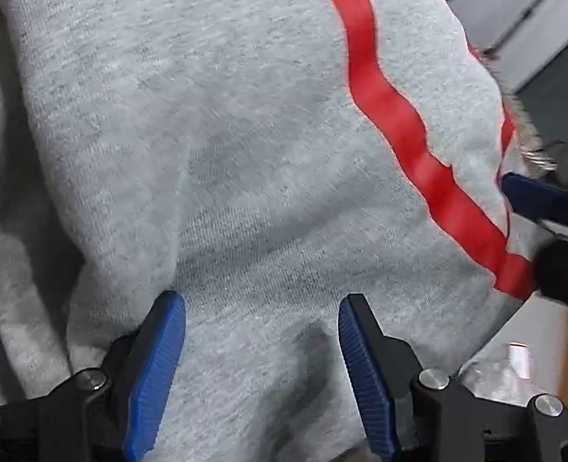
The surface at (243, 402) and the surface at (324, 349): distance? Close to 0.030m.
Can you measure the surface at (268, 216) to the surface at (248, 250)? About 0.011m, straight-line.
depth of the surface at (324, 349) Around 0.121m.
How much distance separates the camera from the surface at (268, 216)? Maybe 0.111m.
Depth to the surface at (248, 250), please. 0.113m or so.
